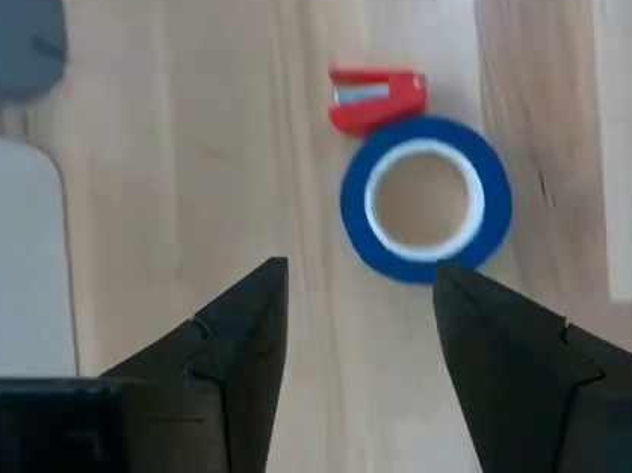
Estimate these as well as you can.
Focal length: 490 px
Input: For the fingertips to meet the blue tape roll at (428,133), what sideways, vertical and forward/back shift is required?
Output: In the end effector's own frame, reaching the blue tape roll at (428,133) takes a move of 3.0 cm to the right, 1.8 cm up and 8.5 cm forward.
